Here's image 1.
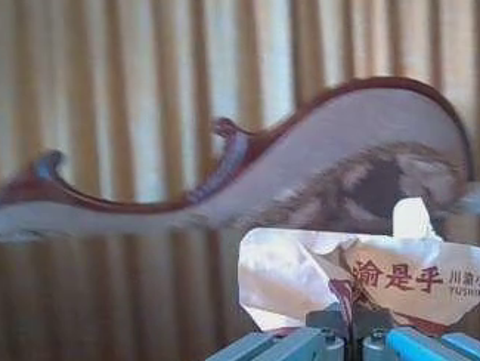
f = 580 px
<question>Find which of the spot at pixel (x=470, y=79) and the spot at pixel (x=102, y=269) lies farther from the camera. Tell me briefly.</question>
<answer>The spot at pixel (x=470, y=79), I'd say.</answer>
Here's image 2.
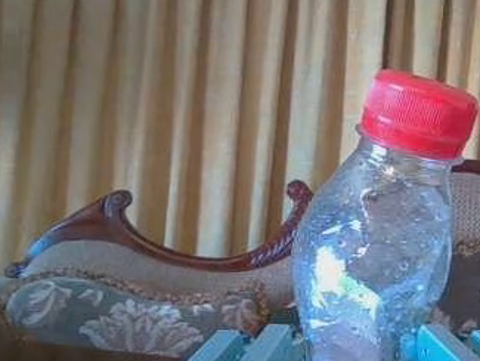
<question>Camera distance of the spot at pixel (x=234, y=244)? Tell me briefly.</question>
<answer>Close to 7.7 ft.</answer>
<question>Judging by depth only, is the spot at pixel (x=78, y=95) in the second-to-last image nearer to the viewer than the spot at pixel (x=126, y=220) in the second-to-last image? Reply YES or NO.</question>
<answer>NO.</answer>
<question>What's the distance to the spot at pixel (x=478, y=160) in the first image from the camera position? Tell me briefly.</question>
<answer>Approximately 7.8 ft.</answer>
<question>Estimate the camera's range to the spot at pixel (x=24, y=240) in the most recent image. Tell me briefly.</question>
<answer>Its depth is about 8.3 ft.</answer>
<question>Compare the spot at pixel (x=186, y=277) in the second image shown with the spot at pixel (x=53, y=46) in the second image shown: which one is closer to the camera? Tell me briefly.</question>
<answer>The spot at pixel (x=186, y=277) in the second image shown is in front.</answer>
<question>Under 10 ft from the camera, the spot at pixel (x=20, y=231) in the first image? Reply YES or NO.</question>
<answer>YES.</answer>
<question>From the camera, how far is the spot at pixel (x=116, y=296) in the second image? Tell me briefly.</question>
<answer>About 5.3 ft from the camera.</answer>
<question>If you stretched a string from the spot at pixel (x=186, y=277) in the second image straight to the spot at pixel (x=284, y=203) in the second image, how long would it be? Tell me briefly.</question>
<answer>Around 2.2 ft, point to point.</answer>
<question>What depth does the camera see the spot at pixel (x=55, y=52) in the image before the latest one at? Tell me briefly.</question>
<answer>Somewhere near 8.1 ft.</answer>
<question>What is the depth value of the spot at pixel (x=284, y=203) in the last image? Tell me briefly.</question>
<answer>I'd estimate 7.5 ft.</answer>
